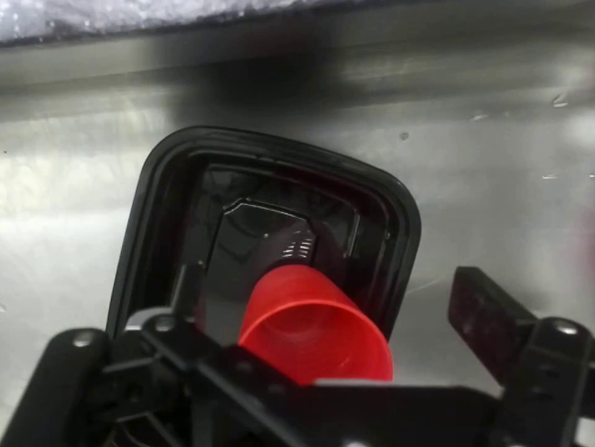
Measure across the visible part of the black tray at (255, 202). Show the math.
Actual span ≈ 16.1 cm
Edge pixels: (126, 229), (416, 248)
Span in the image = √((416 - 126)² + (248 - 229)²) = 291 px
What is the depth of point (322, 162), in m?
0.233
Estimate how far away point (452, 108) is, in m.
0.267
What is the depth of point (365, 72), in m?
0.265
